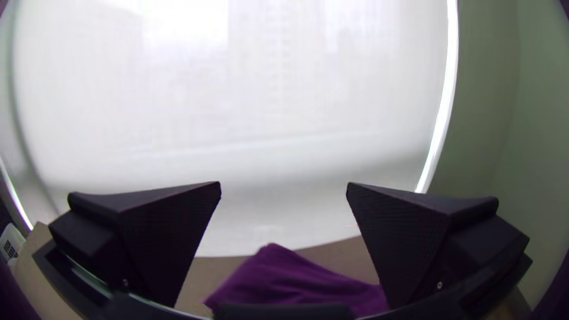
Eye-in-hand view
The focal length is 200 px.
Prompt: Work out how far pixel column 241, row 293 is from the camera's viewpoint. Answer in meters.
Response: 0.261 m

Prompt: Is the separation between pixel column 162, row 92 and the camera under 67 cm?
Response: Yes

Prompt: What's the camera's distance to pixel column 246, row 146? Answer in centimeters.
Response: 38.4 cm

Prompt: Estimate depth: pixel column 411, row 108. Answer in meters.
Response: 0.430 m

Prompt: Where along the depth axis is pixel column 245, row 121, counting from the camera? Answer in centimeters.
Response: 36.6 cm

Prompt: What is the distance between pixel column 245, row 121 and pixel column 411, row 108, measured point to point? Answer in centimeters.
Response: 39.0 cm

